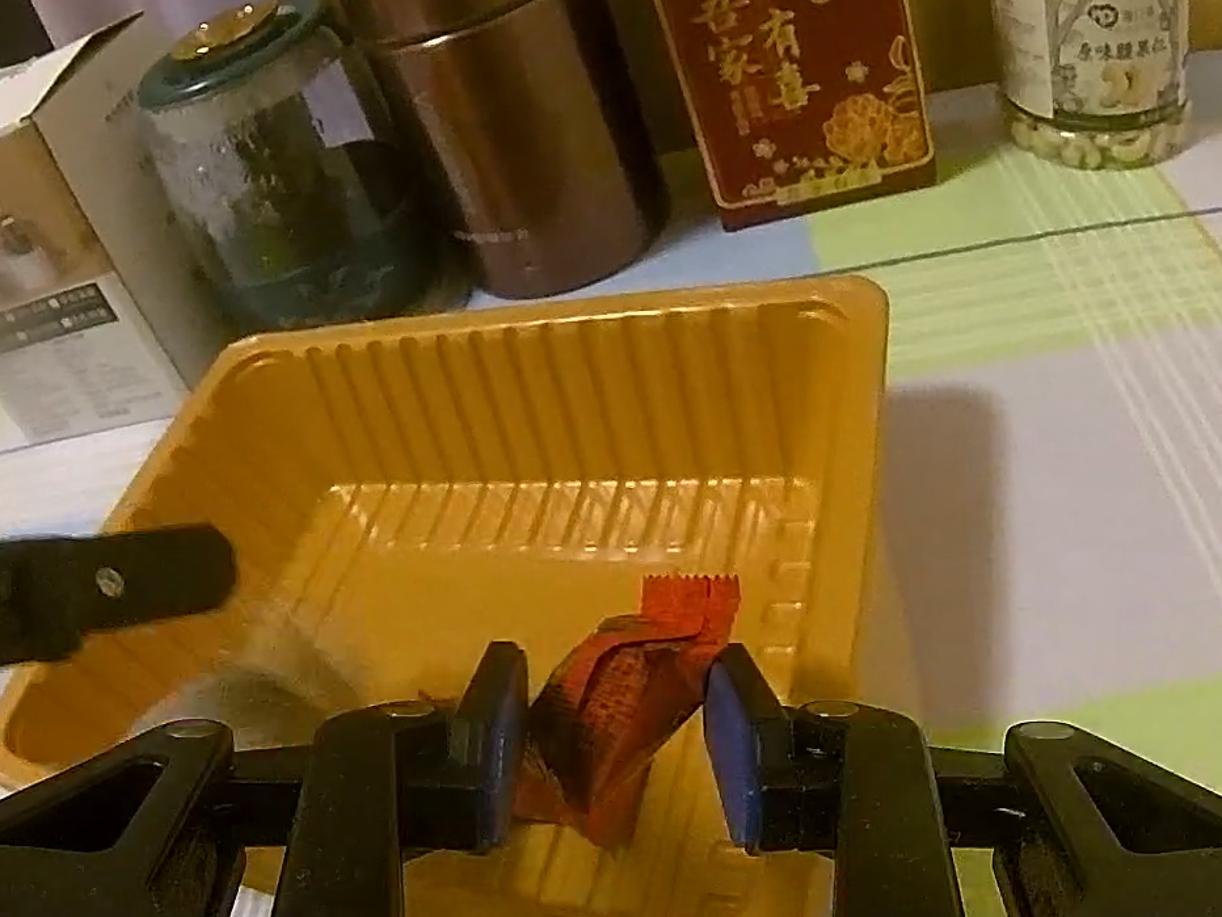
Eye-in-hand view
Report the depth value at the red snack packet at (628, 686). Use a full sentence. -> Measured from the camera, the red snack packet at (628, 686) is 13.4 centimeters away.
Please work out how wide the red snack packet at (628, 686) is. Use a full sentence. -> The breadth of the red snack packet at (628, 686) is about 1.9 centimeters.
